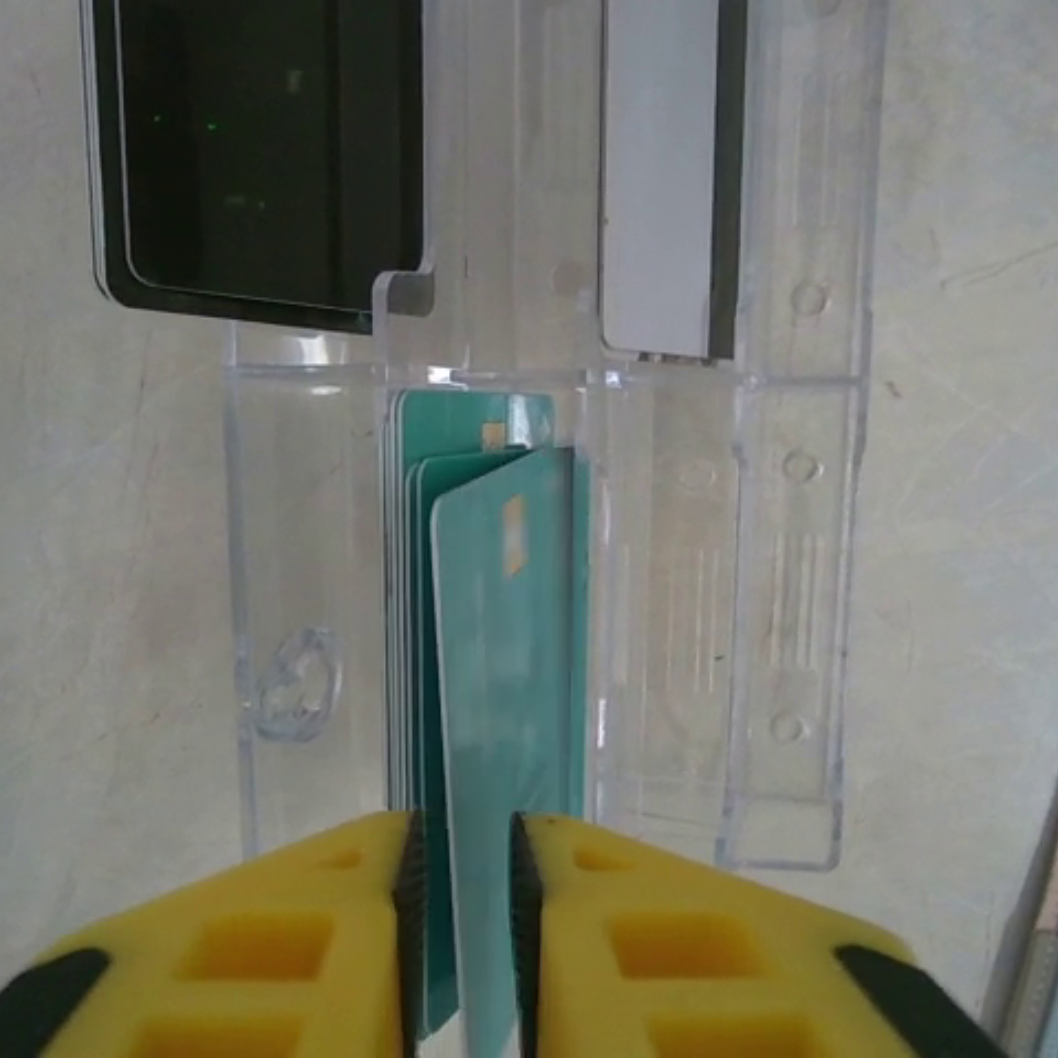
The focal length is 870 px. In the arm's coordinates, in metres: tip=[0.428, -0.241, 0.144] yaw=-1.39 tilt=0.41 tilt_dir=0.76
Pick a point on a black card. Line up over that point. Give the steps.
Black card: at (256, 155)
Spot straight below the gripper: (533, 729)
Offset right in the image ≈ -0.030 m
Offset up in the image ≈ 0.080 m
Image right, in the arm's axes = (cos(yaw), sin(yaw)) = (cos(-1.39), sin(-1.39)) = (0.180, -0.984)
Image up, in the arm's axes = (-sin(yaw), cos(yaw)) = (0.984, 0.180)
Move = offset right * image right + offset up * image up = -0.030 * (0.180, -0.984) + 0.080 * (0.984, 0.180) = (0.073, 0.044) m
New position = tip + move = (0.428, -0.241) + (0.073, 0.044) = (0.501, -0.197) m
Length of the move = sqrt(0.073^2 + 0.044^2) = 0.085 m
Lined up to begin with (within 0.02 m)? 0.085 >= 0.02, so no
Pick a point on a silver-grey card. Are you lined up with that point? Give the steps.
Silver-grey card: at (662, 179)
Spot straight below the gripper: (533, 729)
Offset right in the image ≈ 0.018 m
Offset up in the image ≈ 0.085 m
Image right, in the arm's axes = (cos(yaw), sin(yaw)) = (cos(-1.39), sin(-1.39)) = (0.180, -0.984)
Image up, in the arm's axes = (-sin(yaw), cos(yaw)) = (0.984, 0.180)
Move = offset right * image right + offset up * image up = 0.018 * (0.180, -0.984) + 0.085 * (0.984, 0.180) = (0.087, -0.002) m
New position = tip + move = (0.428, -0.241) + (0.087, -0.002) = (0.515, -0.243) m
Length of the move = sqrt(0.087^2 + (-0.002)^2) = 0.087 m
Lined up (within 0.02 m)? 0.087 >= 0.02, so no
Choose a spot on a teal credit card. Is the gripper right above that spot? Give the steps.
Teal credit card: at (508, 638)
Spot straight below the gripper: (533, 729)
Offset right in the image ≈ -0.003 m
Offset up in the image ≈ 0.015 m
Image right, in the arm's axes = (cos(yaw), sin(yaw)) = (cos(-1.39), sin(-1.39)) = (0.180, -0.984)
Image up, in the arm's axes = (-sin(yaw), cos(yaw)) = (0.984, 0.180)
Move = offset right * image right + offset up * image up = -0.003 * (0.180, -0.984) + 0.015 * (0.984, 0.180) = (0.014, 0.006) m
New position = tip + move = (0.428, -0.241) + (0.014, 0.006) = (0.442, -0.235) m
Length of the move = sqrt(0.014^2 + 0.006^2) = 0.015 m
Lined up (within 0.02 m)? 0.015 < 0.02, so yes
